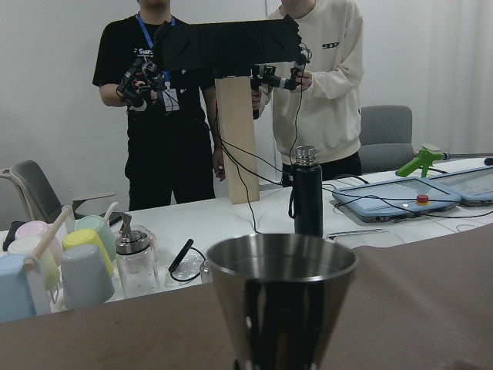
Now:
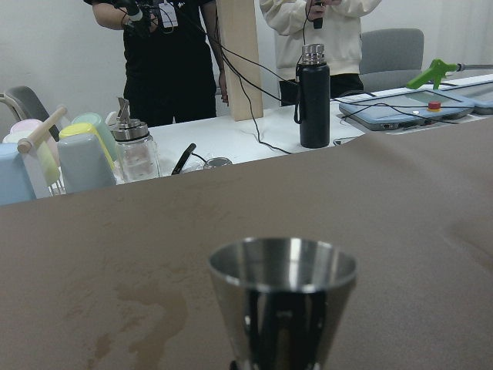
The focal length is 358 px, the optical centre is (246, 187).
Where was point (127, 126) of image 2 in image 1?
[128, 240]
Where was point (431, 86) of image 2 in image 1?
[420, 174]
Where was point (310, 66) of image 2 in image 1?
[303, 167]
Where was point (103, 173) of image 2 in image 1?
[103, 284]
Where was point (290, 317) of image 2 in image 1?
moved
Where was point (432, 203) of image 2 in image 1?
[418, 342]
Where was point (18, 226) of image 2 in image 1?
[17, 352]
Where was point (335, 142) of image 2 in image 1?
[328, 238]
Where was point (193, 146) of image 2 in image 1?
[191, 241]
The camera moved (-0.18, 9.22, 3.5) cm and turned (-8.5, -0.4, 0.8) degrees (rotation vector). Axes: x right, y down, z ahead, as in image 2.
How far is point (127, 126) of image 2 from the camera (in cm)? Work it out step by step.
In image 1: (128, 240)
Lens distortion: small
With the camera's turn undone = (128, 240) rotated by (8.5, 0.4, -0.8) degrees = (132, 188)
Disparity in y = 188 - 126 = 62 px
Pixels from centre = 188 - 187 = 1 px
Depth = (focal length × move down - pixels from centre × move ahead) / disparity = (358 × 9.22 - 1 × 3.5) / 62 = (3300.76 - 3.5) / 62 = 3297.26 / 62 = 53.2 cm
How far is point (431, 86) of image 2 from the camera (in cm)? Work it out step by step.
In image 1: (420, 174)
Lens distortion: small
With the camera's turn undone = (420, 174) rotated by (8.5, 0.4, -0.8) degrees = (426, 117)
Disparity in y = 117 - 86 = 31 px
Pixels from centre = 117 - 187 = -70 px
Depth = (focal length × move down - pixels from centre × move ahead) / disparity = (358 × 9.22 - (-70) × 3.5) / 31 = (3300.76 - (-245)) / 31 = 3545.76 / 31 = 114.4 cm
